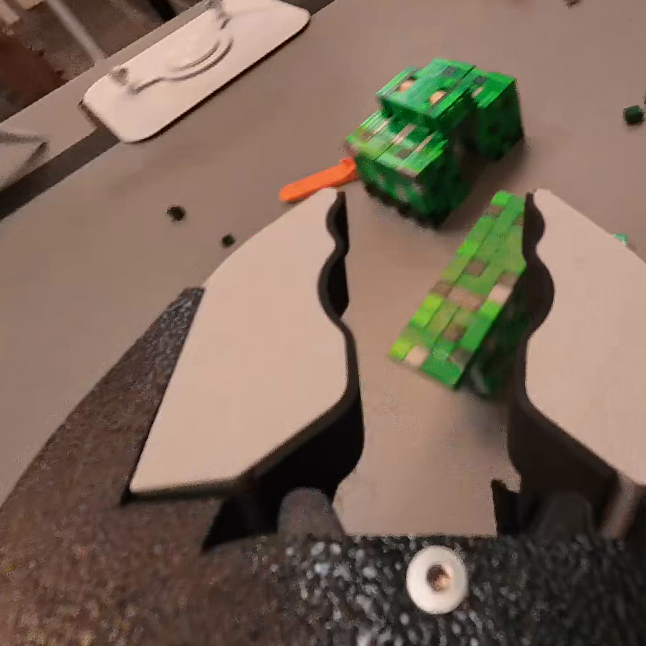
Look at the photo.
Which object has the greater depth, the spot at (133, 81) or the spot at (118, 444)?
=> the spot at (133, 81)
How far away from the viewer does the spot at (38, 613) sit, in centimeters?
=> around 6.4 cm
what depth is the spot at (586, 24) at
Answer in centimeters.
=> around 33.5 cm
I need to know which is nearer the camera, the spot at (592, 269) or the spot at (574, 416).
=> the spot at (574, 416)
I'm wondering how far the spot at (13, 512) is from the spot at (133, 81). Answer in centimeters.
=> around 57.4 cm
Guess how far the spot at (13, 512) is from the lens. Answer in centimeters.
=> around 7.3 cm
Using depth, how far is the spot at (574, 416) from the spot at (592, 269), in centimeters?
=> around 3.5 cm
